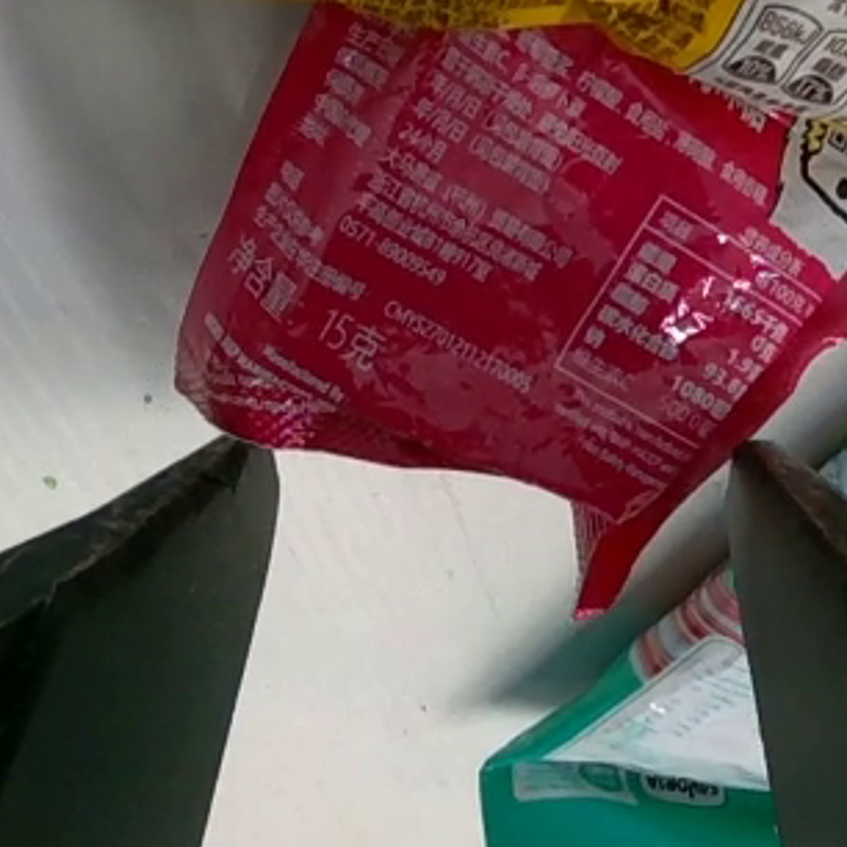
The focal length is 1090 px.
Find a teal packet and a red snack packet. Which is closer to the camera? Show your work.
Teal packet: pixel (643, 773), depth ≈ 22.8 cm
Red snack packet: pixel (513, 253), depth ≈ 11.8 cm
Comparison: 11.8 < 22.8
Closer: red snack packet
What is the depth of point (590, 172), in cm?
11.6
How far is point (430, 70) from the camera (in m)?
0.109
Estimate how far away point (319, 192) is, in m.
0.116
